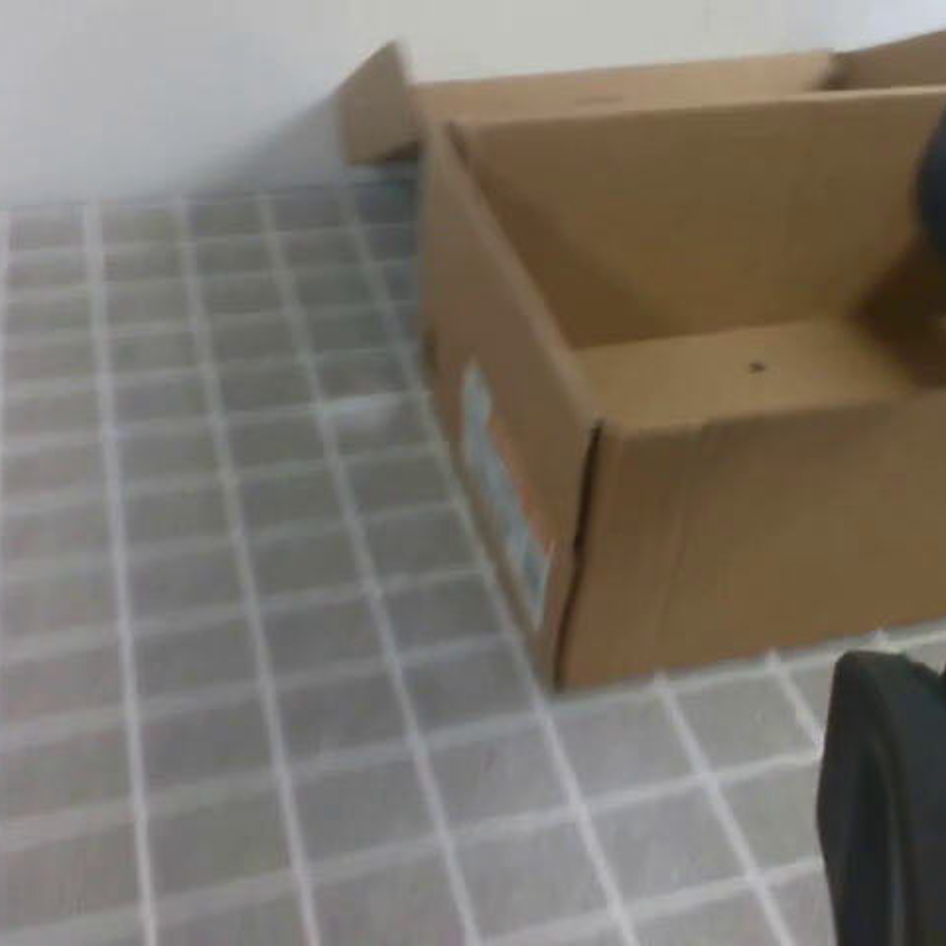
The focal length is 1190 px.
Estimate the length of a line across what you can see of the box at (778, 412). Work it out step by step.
Actual size ~ 24.2 cm
Endpoints: (721, 105), (821, 639)
Size in the image = sqrt((821 - 721)**2 + (639 - 105)**2) = 543 px
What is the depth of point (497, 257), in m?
0.44
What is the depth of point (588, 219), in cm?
55.5
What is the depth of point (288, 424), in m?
0.56
